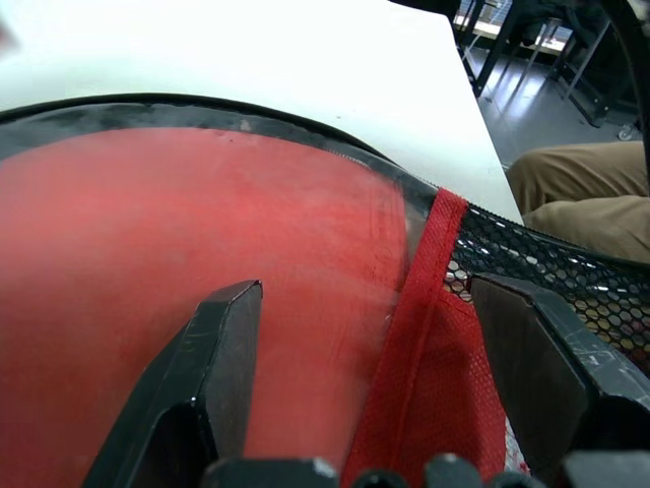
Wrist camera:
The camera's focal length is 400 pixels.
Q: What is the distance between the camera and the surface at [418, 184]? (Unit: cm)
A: 15.7 cm
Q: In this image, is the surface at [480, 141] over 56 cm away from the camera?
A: No
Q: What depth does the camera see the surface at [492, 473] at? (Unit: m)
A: 0.090 m
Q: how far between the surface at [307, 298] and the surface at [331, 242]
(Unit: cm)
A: 2.4 cm
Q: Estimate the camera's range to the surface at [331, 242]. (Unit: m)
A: 0.131 m
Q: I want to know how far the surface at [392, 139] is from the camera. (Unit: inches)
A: 8.8 in
